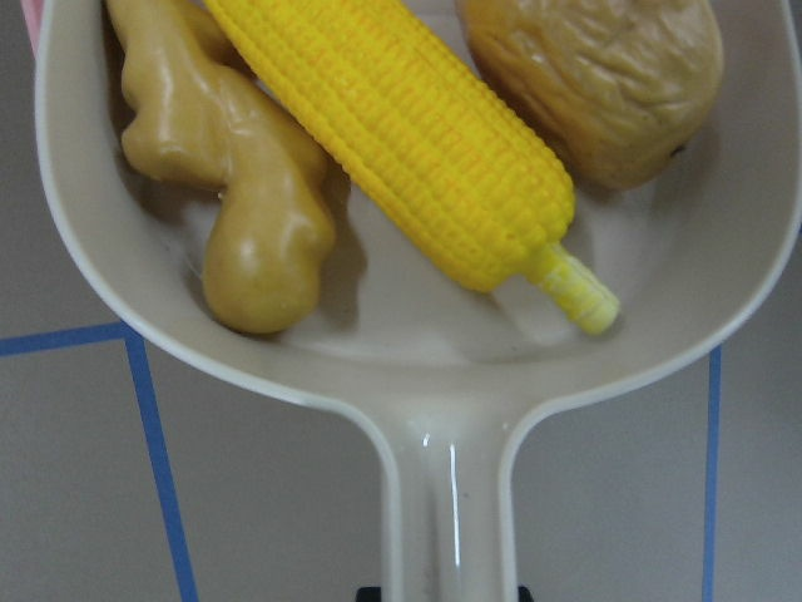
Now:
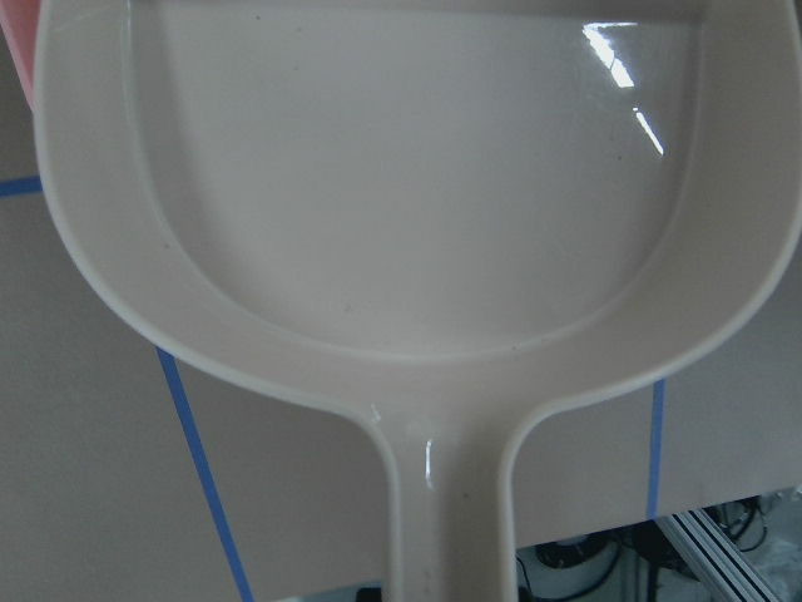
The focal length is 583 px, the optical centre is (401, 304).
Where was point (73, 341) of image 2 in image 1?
[41, 461]
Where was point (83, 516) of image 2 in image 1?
out of view
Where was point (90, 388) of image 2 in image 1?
[55, 520]
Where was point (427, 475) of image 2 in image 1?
moved
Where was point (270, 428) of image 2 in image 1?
[274, 570]
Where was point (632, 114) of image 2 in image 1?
out of view
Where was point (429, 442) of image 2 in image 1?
moved
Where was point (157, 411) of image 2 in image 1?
[137, 551]
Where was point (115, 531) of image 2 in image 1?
out of view
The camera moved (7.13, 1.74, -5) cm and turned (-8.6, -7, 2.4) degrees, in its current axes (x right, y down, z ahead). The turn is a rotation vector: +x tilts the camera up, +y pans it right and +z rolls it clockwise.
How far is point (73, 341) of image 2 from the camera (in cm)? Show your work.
Same point in image 1: (41, 461)
Lens distortion: small
Corrected for the turn = (41, 461) rotated by (8.6, 7, -2.4) degrees = (146, 375)
Parallax in x = 146 - 73 = 73 px
Pixels from centre = 146 - 401 = -255 px
Depth = (focal length * move right - pixels from centre * move ahead) / parallax = (583 * 7.13 - (-255) * (-5)) / 73 = (4156.79 - 1275) / 73 = 2881.79 / 73 = 39.5 cm
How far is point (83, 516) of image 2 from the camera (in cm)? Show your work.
Same point in image 1: out of view, so can't triangulate
Estimated depth ≈ 44.2 cm
